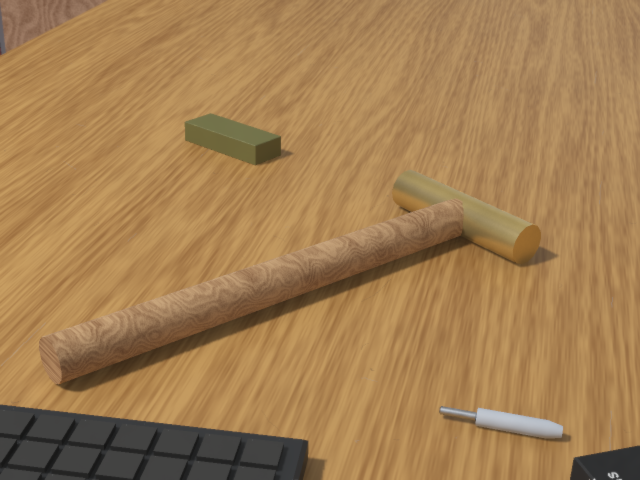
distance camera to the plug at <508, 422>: 18.5 in.
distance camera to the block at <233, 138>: 30.4 in.
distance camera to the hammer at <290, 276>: 22.3 in.
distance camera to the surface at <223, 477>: 16.3 in.
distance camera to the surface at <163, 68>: 38.9 in.
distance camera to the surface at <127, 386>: 19.6 in.
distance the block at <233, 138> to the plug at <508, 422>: 14.9 in.
